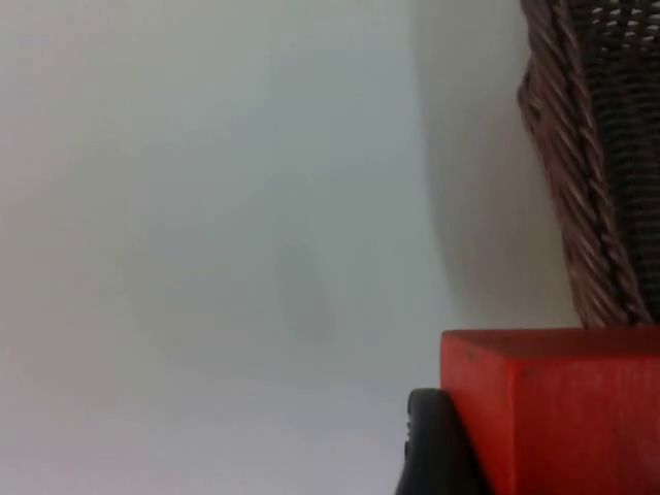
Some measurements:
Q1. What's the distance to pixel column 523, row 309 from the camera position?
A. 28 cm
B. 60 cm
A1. A. 28 cm

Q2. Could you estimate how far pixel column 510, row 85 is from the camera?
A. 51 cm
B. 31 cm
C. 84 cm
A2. B. 31 cm

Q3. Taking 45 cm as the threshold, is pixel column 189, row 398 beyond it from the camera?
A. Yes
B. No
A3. B. No

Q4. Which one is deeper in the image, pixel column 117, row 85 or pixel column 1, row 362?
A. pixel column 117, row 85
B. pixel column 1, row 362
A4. A. pixel column 117, row 85

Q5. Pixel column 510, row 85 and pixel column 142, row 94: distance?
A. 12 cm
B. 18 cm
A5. B. 18 cm

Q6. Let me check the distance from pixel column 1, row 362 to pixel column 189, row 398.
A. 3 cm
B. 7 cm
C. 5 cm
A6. B. 7 cm

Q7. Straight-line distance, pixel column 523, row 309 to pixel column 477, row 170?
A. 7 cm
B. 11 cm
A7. A. 7 cm

